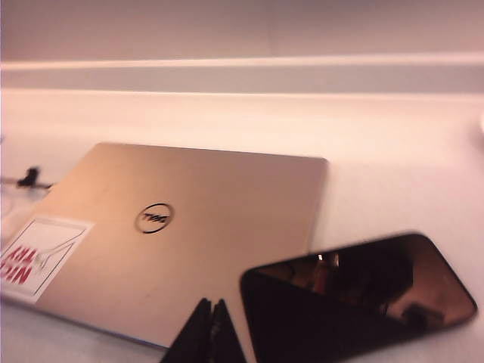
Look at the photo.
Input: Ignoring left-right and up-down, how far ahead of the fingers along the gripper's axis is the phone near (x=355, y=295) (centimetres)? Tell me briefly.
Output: Approximately 12.2 cm.
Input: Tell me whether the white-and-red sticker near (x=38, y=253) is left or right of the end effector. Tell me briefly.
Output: Left, that's it.
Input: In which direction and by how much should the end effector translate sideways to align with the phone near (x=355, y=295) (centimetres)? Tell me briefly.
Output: For the phone near (x=355, y=295): 9.2 cm right.
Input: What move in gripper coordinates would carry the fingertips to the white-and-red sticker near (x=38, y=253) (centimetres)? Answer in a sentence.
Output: Shift 20.8 cm left, 16.7 cm down and 19.6 cm forward.
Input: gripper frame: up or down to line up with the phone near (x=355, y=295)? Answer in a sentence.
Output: In the gripper's own frame, the vertical direction toward the phone near (x=355, y=295) is down.
